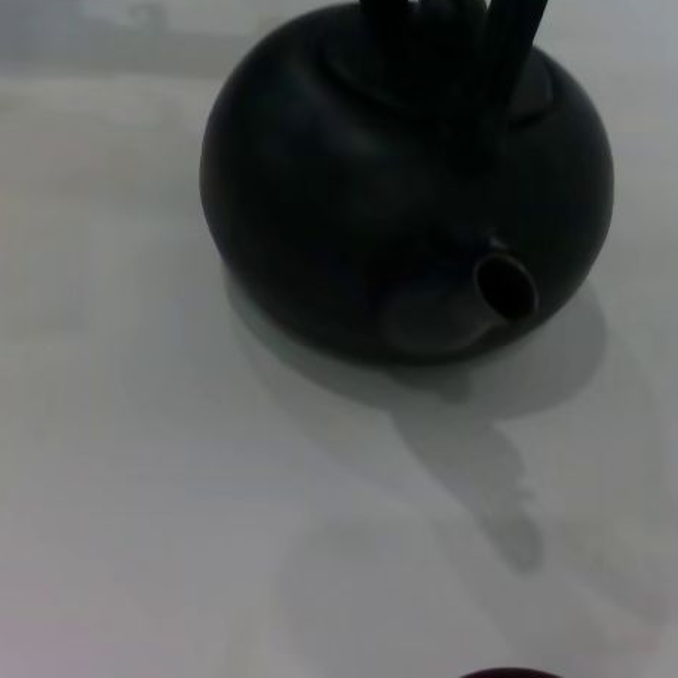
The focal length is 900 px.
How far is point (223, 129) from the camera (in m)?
0.27
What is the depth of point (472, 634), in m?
0.23
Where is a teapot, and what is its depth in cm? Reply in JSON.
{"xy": [407, 166], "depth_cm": 23.7}
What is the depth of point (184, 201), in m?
0.34
